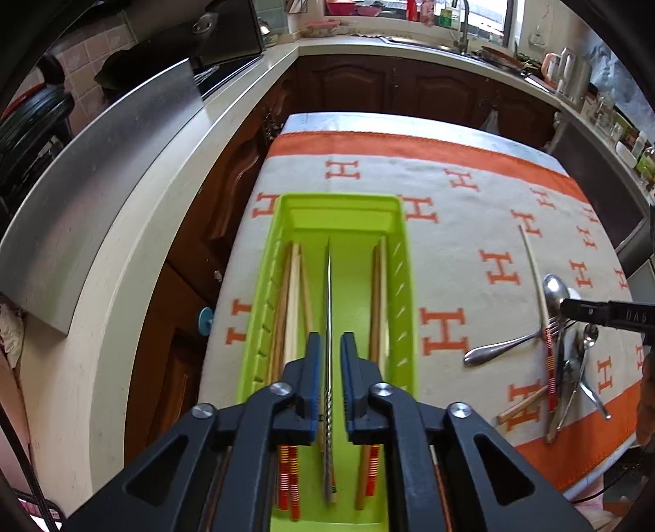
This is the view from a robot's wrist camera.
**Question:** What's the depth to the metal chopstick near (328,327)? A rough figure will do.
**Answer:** 21 centimeters

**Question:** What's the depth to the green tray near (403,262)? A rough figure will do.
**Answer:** 20 centimeters

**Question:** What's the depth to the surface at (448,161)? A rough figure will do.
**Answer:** 33 centimeters

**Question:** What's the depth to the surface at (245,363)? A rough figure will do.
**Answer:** 15 centimeters

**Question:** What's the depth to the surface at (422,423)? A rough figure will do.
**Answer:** 6 centimeters

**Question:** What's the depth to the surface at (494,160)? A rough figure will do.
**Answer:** 34 centimeters

